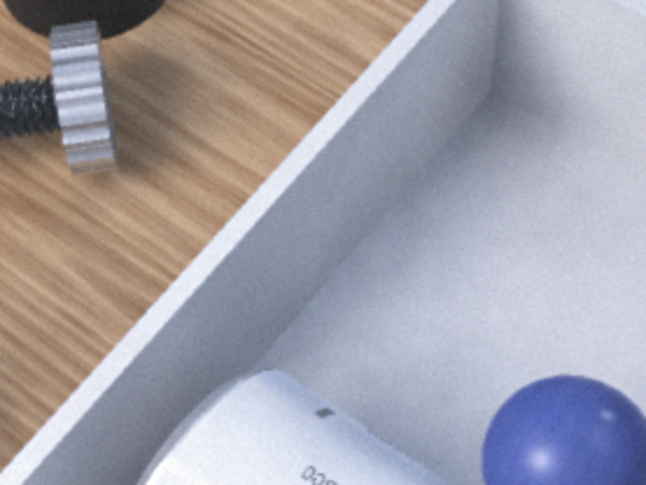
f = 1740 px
**Judging by depth only, is point x=404, y=483 nearer to the viewer than point x=36, y=404? Yes or no?**
Yes.

**Report the depth value at the ball located at x=572, y=462. Answer in meters.**
Roughly 0.414 m from the viewpoint.

**How far is point x=458, y=355 from where the picture was taken in meters?**
It's 0.523 m away.

